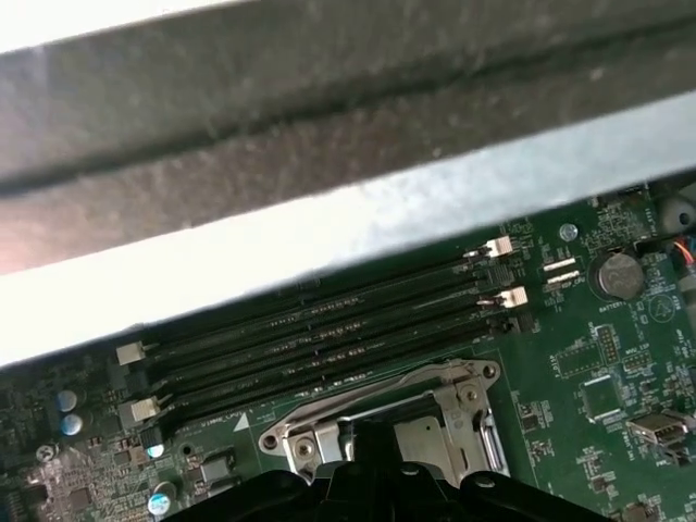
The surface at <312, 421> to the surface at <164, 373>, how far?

2.4 inches

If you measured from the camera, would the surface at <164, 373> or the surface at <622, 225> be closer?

The surface at <164, 373>

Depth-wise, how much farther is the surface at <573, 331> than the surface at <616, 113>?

6.1 inches

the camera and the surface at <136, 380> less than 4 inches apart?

No

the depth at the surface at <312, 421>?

6.7 inches

